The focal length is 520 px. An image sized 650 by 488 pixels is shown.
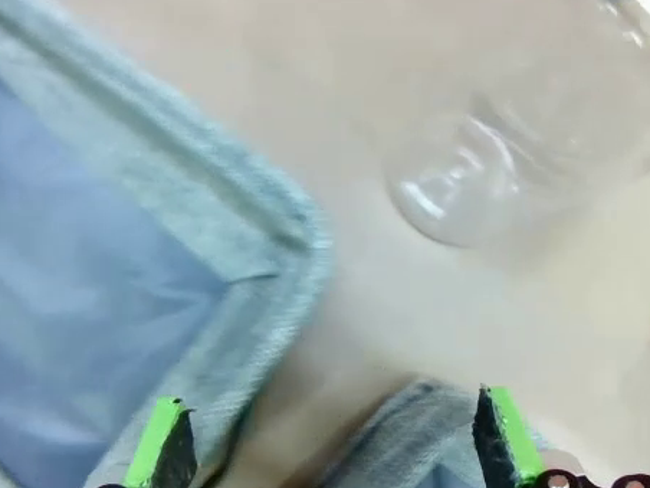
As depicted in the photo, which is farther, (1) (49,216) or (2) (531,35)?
(2) (531,35)

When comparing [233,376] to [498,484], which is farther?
[233,376]

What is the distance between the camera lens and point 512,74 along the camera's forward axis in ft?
1.010

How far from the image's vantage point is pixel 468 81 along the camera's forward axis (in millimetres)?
302

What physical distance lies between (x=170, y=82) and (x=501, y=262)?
0.701ft

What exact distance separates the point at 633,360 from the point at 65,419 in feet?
1.109

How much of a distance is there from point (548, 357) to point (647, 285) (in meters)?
0.093

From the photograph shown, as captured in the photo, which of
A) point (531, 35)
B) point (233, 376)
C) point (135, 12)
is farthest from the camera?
point (531, 35)

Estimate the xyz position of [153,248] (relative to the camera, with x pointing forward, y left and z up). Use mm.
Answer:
(256, 87, -2)

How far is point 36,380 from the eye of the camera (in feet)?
0.782

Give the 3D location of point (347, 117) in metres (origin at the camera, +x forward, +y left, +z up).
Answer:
(0.288, -0.013, 0.071)

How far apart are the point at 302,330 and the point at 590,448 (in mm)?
194

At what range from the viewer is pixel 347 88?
29.1cm

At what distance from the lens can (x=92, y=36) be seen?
182 millimetres

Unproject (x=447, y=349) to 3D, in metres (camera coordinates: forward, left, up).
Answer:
(0.276, -0.067, -0.057)

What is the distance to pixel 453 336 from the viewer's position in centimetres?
27.7

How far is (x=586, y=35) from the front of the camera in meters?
0.323

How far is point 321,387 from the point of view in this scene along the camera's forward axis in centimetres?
26.4

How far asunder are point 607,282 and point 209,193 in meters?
0.243

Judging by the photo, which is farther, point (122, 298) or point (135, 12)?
point (135, 12)

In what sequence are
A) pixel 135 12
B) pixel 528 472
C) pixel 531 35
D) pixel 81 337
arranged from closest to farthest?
pixel 528 472 → pixel 81 337 → pixel 135 12 → pixel 531 35

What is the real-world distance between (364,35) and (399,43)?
0.85 inches

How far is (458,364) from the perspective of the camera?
27.5cm
